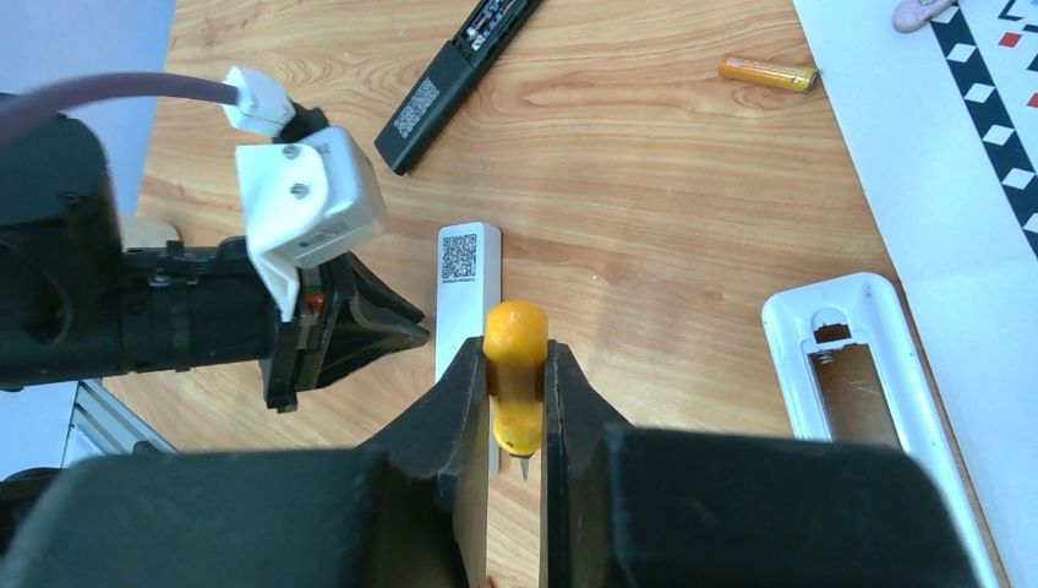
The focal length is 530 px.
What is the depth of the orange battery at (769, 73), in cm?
23.3
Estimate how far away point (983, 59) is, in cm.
20.0
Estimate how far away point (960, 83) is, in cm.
20.3
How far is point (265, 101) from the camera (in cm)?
18.7
